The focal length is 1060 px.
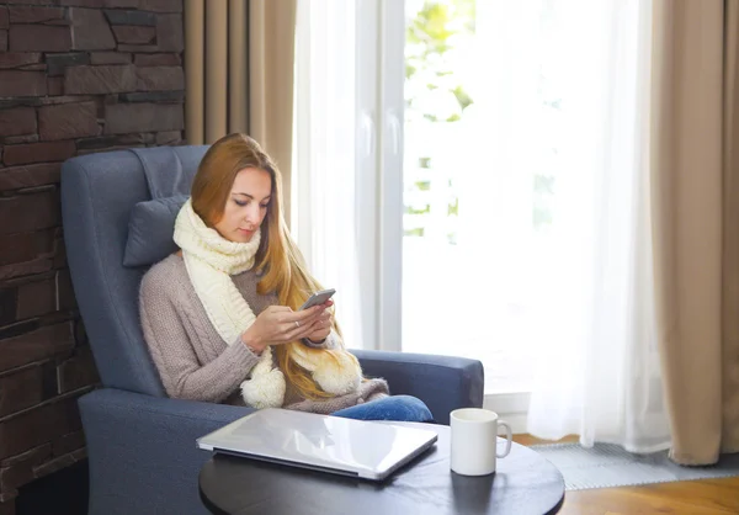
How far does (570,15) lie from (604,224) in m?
0.65

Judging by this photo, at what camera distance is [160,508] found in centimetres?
200

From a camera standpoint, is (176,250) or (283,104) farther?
(283,104)

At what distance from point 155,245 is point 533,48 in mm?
1596

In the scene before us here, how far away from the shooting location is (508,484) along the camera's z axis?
5.17 ft

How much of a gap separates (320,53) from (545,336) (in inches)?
44.2

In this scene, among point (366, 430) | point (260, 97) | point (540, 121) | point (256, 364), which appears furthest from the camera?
point (540, 121)

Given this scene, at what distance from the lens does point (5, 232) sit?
2.08 m

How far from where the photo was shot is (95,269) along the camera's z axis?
2104mm

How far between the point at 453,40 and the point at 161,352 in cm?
163

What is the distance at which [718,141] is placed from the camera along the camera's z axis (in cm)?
315

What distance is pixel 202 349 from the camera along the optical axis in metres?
2.08

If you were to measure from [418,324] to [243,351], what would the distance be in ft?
4.53

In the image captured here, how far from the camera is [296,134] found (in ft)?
9.99

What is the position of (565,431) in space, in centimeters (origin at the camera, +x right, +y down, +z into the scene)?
(62, 55, 337)

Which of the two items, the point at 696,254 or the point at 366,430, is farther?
the point at 696,254

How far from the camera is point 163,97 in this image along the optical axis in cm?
259

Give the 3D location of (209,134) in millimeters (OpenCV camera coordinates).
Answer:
(-422, -324, 2803)

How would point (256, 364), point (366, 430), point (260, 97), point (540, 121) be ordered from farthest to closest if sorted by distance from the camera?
point (540, 121) → point (260, 97) → point (256, 364) → point (366, 430)

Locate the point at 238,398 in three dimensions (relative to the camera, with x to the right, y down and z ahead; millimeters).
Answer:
(-261, 280, 2107)

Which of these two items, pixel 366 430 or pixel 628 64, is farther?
pixel 628 64

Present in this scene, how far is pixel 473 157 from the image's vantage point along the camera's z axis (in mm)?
3316

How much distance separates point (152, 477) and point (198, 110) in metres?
1.10
